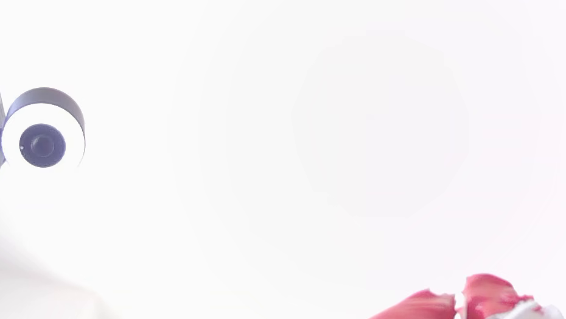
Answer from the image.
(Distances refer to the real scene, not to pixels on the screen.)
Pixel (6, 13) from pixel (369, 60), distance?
420 mm
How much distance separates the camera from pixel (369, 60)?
729 mm
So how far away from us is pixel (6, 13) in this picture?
788 mm
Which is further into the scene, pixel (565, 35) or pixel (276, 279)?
pixel (276, 279)
